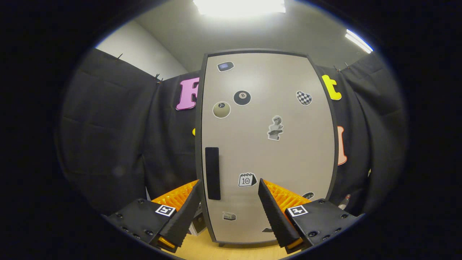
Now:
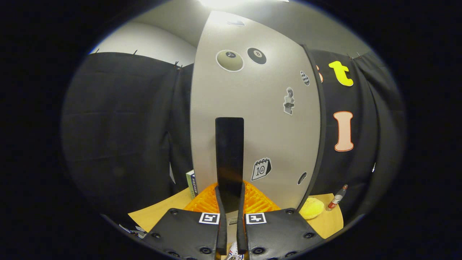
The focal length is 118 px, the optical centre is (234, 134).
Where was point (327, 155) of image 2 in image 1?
hidden
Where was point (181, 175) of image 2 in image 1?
hidden
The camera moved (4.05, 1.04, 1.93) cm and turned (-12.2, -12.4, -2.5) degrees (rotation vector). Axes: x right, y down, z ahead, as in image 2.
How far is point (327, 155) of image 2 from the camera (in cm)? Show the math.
Match in image 1: hidden, so can't triangulate
Depth ≈ 61.7 cm
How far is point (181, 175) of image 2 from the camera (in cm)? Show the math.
Match in image 1: hidden, so can't triangulate
Depth ≈ 102.1 cm
